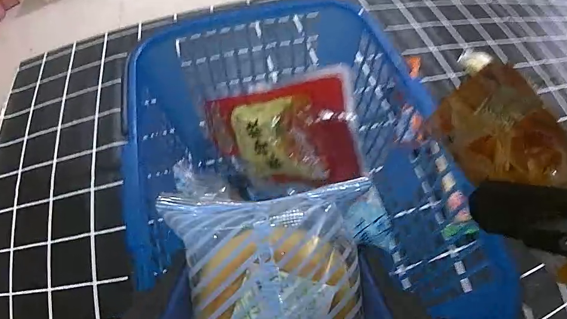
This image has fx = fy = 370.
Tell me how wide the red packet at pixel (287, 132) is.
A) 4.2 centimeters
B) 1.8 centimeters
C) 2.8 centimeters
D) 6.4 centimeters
D
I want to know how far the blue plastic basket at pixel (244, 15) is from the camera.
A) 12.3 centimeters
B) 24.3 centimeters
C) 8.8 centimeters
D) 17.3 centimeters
B
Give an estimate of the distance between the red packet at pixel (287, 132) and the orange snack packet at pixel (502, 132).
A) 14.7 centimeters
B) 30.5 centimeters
A
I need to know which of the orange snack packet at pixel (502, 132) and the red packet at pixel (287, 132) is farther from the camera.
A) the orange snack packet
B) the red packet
B
